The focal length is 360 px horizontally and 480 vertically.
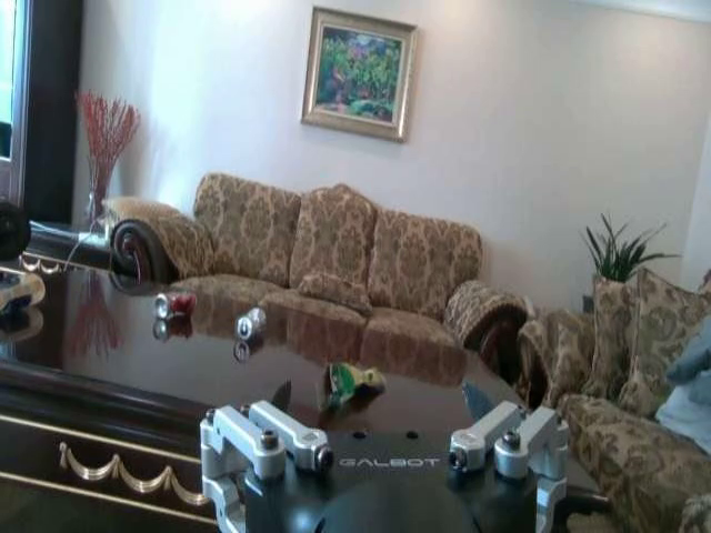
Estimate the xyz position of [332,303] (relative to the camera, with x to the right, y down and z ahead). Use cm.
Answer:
(-14.8, 14.5, 202.3)

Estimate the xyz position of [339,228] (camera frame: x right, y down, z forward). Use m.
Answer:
(-0.137, -0.215, 2.503)

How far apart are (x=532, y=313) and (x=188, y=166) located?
2.723 m

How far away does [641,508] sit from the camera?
3.266 ft

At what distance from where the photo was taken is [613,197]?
8.870ft

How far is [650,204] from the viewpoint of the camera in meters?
2.697

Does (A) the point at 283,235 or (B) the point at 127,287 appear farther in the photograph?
(A) the point at 283,235

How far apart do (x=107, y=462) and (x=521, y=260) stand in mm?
2718

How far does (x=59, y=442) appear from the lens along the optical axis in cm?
73.9

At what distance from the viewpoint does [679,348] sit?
4.242 feet

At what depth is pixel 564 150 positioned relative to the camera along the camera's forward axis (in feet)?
8.864

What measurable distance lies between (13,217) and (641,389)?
8.603 ft

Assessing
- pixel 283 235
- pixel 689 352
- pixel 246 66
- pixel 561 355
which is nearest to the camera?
pixel 689 352

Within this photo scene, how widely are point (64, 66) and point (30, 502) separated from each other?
2581mm

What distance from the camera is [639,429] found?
117.8cm

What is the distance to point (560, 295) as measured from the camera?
2.756m

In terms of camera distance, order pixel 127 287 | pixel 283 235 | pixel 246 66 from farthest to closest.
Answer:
1. pixel 246 66
2. pixel 283 235
3. pixel 127 287

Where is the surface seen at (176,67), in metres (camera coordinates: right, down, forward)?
(-1.434, -1.186, 2.795)

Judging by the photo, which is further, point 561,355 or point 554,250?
point 554,250

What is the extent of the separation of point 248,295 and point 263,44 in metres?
1.624

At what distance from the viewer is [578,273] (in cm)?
274.2

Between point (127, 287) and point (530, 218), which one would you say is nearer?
point (127, 287)

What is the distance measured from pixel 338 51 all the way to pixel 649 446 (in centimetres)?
256.3
